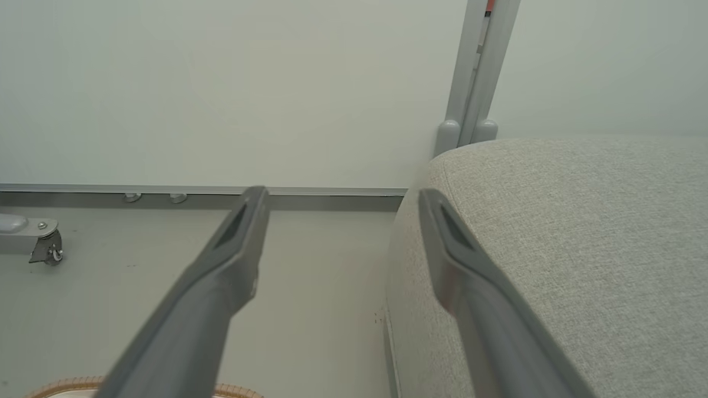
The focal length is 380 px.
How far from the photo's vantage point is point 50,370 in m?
0.506

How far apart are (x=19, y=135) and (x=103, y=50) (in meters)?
0.255

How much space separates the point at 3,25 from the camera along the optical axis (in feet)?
1.677

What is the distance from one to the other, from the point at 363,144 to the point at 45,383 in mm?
589

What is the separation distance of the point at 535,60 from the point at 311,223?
484 mm

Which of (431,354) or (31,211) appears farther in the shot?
(31,211)

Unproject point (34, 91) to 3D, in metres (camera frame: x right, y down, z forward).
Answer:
(-0.539, -0.180, 0.579)

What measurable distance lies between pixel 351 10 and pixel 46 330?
67.1 centimetres

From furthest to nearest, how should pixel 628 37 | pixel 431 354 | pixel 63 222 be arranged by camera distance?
pixel 63 222 → pixel 628 37 → pixel 431 354

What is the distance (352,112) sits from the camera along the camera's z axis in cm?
64.2

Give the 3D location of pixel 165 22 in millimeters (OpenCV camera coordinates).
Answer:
(-286, -268, 533)

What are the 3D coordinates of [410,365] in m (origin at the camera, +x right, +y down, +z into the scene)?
(0.050, 0.149, 0.355)

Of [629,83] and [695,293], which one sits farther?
[629,83]

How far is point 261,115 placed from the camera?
63.6 centimetres

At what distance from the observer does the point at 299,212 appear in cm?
77.6

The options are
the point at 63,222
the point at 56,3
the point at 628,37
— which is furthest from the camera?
the point at 63,222

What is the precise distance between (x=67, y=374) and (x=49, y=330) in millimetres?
94

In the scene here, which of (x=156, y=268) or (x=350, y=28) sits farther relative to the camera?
(x=156, y=268)

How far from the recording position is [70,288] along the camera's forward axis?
609mm

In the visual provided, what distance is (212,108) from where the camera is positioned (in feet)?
2.038

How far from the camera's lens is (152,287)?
0.622 meters

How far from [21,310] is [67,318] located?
0.087 m

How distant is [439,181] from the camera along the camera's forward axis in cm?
38.4
